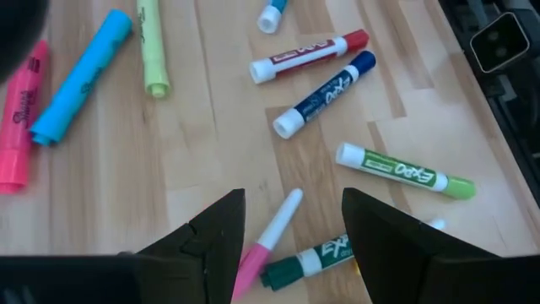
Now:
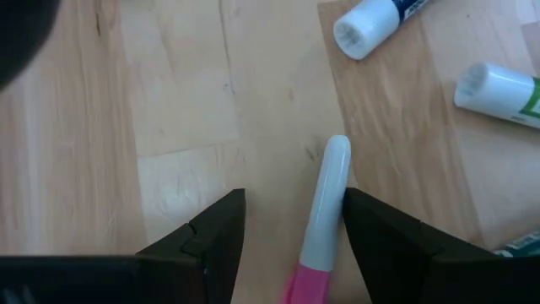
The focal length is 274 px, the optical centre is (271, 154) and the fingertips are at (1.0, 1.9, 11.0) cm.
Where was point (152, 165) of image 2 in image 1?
[174, 194]
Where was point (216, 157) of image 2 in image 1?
[210, 190]
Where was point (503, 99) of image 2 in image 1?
[352, 159]
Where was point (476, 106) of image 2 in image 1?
[343, 163]
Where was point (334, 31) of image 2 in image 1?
[273, 124]
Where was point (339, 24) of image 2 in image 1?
[275, 122]
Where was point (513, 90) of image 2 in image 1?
[355, 155]
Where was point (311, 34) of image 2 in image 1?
[260, 125]
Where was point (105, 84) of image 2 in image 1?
[147, 150]
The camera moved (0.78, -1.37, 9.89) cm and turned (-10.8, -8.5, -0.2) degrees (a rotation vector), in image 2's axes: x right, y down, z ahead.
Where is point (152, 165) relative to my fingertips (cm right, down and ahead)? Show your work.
In image 1: (174, 194)
Lens distortion: small
Corrected for the turn = (174, 194) rotated by (10.8, 8.5, 0.2) degrees = (218, 141)
Parallax in x = 218 - 152 = 66 px
Pixels from centre = 218 - 271 = -53 px
Depth = (focal length * move right - pixels from centre * move ahead) / parallax = (274 * 0.78 - (-53) * 9.89) / 66 = (213.72 - (-524.17)) / 66 = 737.89 / 66 = 11.2 cm
Right of the camera = (x - centre x) * depth / focal length = (152 - 271) * 11.2 / 274 = -4.9 cm
Down from the camera = (y - centre y) * depth / focal length = (165 - 154) * 11.2 / 274 = 0.4 cm
From the fingertips = (right, down, depth) - fingertips = (-4.9, 0.4, 11.2) - (1.0, 1.9, 11.0) = (-5.9, -1.5, 0.2) cm
Between the fingers? no
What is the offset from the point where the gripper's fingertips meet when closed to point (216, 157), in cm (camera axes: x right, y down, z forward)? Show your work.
In image 1: (210, 190)
Lens distortion: small
Corrected for the turn = (210, 190) rotated by (10.8, 8.5, 0.2) degrees = (252, 138)
Parallax in x = 252 - 216 = 36 px
Pixels from centre = 252 - 271 = -19 px
Depth = (focal length * move right - pixels from centre * move ahead) / parallax = (274 * 0.78 - (-19) * 9.89) / 36 = (213.72 - (-187.91)) / 36 = 401.63 / 36 = 11.2 cm
Right of the camera = (x - centre x) * depth / focal length = (216 - 271) * 11.2 / 274 = -2.2 cm
Down from the camera = (y - centre y) * depth / focal length = (157 - 154) * 11.2 / 274 = 0.1 cm
From the fingertips = (right, down, depth) - fingertips = (-2.2, 0.1, 11.2) - (1.0, 1.9, 11.0) = (-3.2, -1.8, 0.2) cm
Between the fingers? maybe
